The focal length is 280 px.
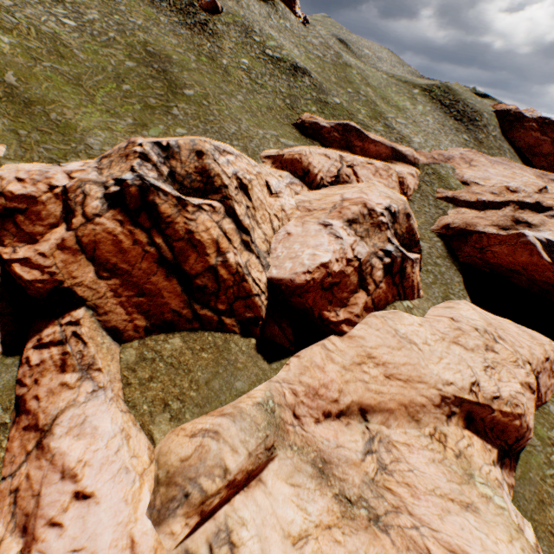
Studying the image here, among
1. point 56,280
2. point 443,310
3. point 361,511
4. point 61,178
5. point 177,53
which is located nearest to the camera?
point 361,511

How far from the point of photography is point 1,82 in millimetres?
22094

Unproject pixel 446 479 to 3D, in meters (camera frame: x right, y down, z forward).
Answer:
(8.45, 10.14, 13.84)

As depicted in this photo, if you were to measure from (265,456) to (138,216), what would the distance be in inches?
548

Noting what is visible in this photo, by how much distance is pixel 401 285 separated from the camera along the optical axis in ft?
72.8

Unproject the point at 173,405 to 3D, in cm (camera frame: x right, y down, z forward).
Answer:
(-539, 669, 1442)

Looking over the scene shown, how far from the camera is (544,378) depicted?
71.7ft

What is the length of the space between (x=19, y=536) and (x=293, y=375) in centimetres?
1289

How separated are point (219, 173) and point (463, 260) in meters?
27.2

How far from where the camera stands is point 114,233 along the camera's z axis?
581 inches

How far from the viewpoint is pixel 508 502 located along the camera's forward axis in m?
14.9

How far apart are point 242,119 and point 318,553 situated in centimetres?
3632

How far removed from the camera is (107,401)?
13203mm

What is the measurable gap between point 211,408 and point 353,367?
8.62 meters

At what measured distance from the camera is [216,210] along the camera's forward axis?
17.1m

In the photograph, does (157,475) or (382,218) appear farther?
(382,218)

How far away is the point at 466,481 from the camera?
1393cm

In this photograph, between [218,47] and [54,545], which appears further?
[218,47]

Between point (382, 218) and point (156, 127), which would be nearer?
point (382, 218)

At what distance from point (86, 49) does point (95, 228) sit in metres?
28.2

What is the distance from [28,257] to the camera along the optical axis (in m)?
13.8

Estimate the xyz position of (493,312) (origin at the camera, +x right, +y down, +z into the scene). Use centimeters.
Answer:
(2098, 348, 2680)

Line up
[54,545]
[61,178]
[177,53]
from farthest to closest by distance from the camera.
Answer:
[177,53], [61,178], [54,545]
